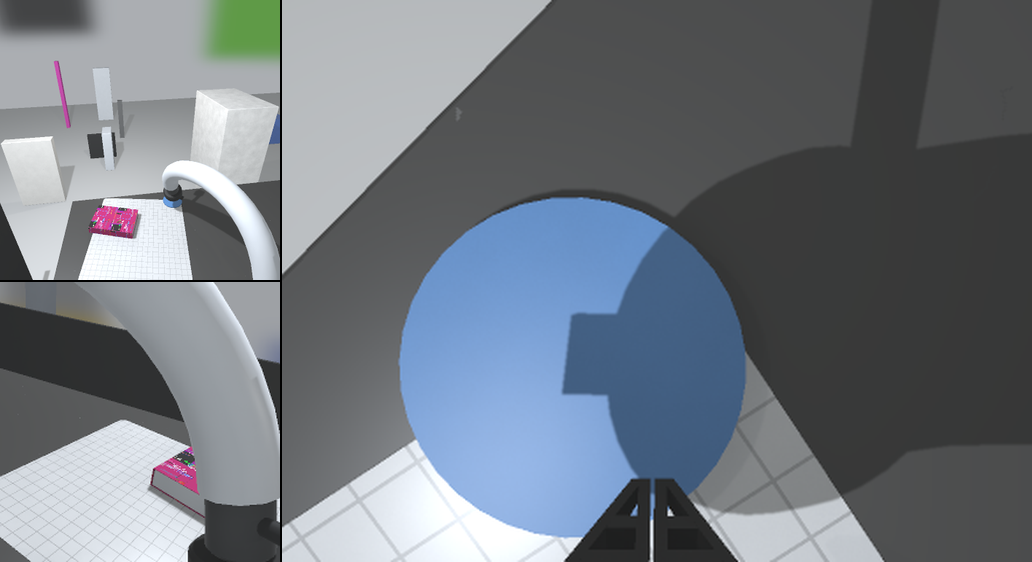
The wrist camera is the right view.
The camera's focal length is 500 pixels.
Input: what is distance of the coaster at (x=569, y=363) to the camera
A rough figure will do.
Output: 12 cm, roughly.
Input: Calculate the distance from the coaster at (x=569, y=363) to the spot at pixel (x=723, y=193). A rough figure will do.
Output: roughly 6 cm
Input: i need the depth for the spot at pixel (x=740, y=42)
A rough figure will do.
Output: 12 cm.
